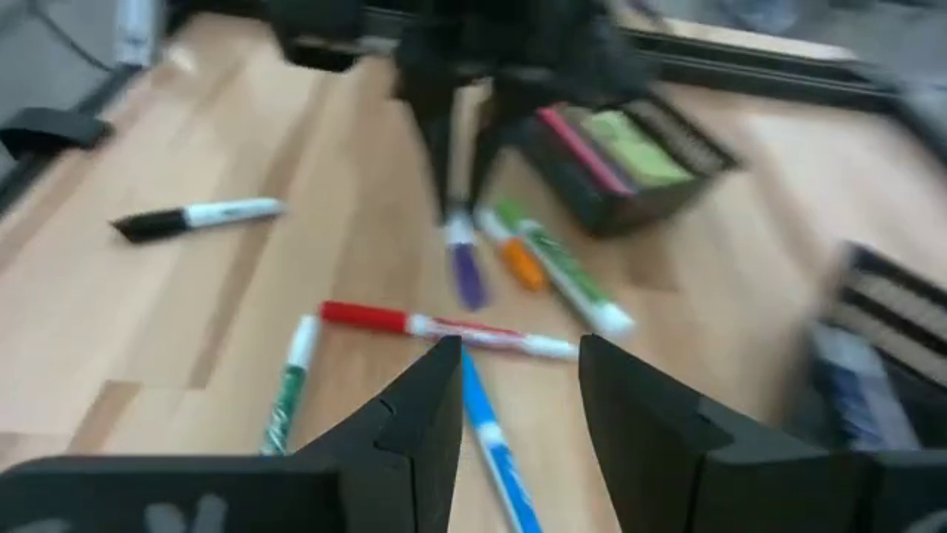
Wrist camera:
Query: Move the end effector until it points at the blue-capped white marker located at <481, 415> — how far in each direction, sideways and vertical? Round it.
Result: Roughly 0 inches left and 3 inches down.
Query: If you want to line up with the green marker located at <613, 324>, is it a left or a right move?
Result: Right, I think.
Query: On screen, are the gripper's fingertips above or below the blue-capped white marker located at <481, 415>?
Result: The gripper's fingertips appear above the blue-capped white marker located at <481, 415> in the photo.
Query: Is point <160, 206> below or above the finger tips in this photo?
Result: Point <160, 206> appears above the finger tips in the photo.
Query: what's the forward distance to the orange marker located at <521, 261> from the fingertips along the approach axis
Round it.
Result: About 7 inches.
